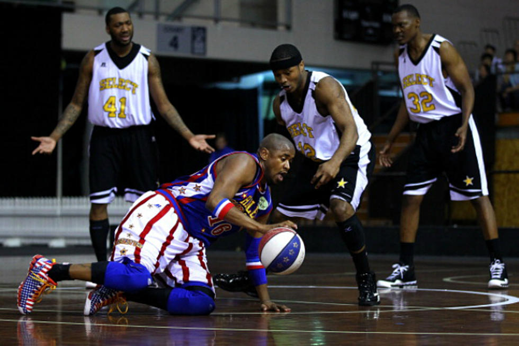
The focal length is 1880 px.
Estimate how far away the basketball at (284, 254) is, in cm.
1139.1
